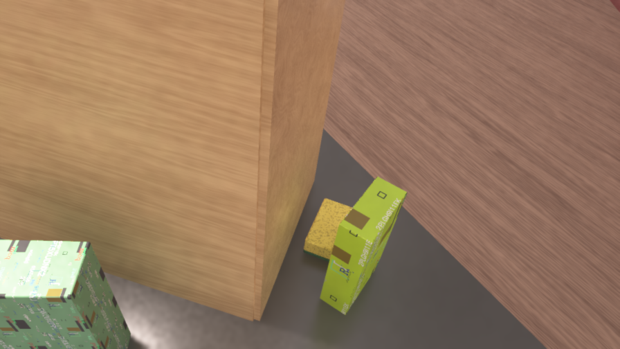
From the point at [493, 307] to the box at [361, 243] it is 28 centimeters.
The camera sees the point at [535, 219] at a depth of 203 centimeters.
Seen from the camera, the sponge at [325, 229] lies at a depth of 65 centimeters.
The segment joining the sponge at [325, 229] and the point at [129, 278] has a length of 28 centimeters.
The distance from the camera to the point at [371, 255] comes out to 52 centimeters.
